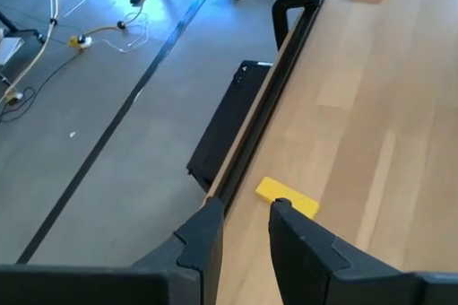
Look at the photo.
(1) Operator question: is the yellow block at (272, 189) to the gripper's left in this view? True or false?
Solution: False.
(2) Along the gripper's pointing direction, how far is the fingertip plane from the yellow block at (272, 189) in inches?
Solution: 8.7in.
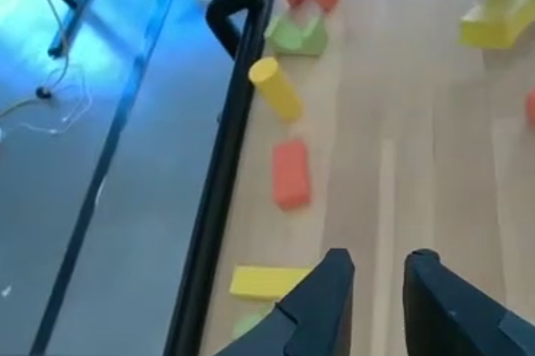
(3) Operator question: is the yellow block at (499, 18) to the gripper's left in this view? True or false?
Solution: False.
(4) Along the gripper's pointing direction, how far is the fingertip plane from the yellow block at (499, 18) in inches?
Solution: 6.0in.
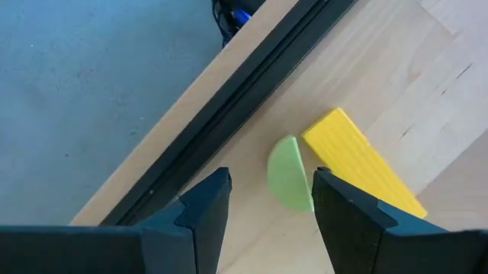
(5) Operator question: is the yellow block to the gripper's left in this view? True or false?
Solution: False.
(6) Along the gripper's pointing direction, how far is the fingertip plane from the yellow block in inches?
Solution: 1.0in.
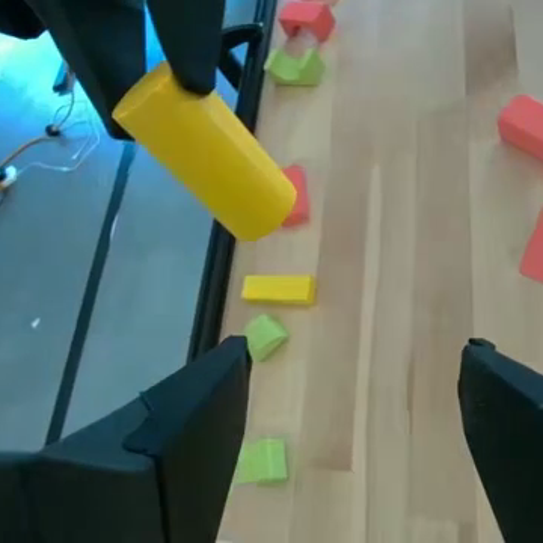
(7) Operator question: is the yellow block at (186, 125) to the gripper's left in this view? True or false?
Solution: True.
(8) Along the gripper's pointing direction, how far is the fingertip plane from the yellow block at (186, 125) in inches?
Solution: 2.3in.
